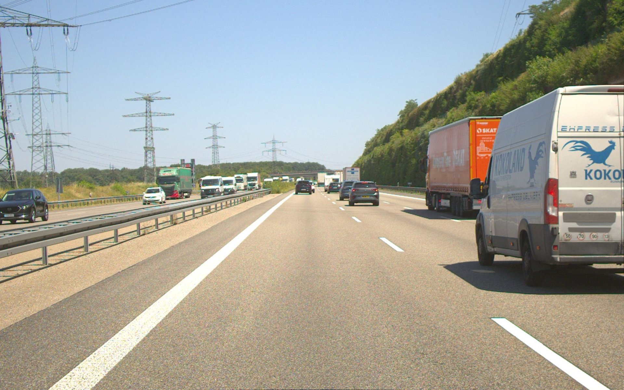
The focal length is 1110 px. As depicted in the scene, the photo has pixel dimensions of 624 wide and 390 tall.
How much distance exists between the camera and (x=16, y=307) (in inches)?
535

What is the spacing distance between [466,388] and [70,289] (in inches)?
345

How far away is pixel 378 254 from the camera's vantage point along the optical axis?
23.3 metres

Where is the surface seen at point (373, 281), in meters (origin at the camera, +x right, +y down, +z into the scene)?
(0.99, 1.39, 17.25)

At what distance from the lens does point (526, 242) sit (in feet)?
54.3

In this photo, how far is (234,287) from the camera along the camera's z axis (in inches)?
628

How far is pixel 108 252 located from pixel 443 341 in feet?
48.3

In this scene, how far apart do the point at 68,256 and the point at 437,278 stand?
29.3 feet

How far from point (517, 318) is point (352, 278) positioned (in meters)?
5.45

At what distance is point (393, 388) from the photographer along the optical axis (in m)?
8.28

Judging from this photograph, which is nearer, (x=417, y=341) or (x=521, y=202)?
(x=417, y=341)

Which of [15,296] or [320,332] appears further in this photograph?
[15,296]

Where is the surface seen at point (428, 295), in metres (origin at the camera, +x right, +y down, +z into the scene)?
(1.60, 1.40, 15.00)

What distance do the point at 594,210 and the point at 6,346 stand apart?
6.97 meters

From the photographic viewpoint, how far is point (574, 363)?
30.9 feet

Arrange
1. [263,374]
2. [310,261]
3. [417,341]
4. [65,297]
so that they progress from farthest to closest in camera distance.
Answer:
[310,261] > [65,297] > [417,341] > [263,374]

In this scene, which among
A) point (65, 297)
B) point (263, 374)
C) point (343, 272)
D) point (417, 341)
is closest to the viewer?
point (263, 374)

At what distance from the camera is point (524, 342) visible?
1059 centimetres

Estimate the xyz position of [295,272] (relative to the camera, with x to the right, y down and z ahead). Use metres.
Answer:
(-0.24, 1.36, 18.69)

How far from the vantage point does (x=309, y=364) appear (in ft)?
30.7

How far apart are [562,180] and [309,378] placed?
6613 millimetres

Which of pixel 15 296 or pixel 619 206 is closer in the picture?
pixel 619 206

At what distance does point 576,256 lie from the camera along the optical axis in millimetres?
13364
